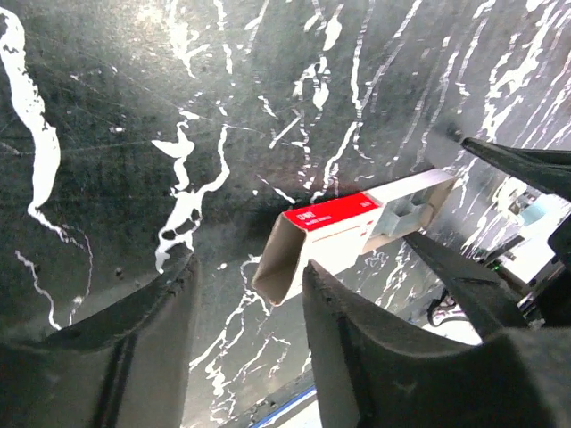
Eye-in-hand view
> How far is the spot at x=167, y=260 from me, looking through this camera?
14.4 cm
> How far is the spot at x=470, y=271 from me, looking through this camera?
25.4 cm
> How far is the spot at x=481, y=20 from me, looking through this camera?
17.5 cm
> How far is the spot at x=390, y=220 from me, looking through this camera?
22.9 cm
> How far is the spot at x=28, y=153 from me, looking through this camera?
8.8 cm
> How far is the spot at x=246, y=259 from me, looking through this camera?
17.8 cm
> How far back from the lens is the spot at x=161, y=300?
9.4 cm
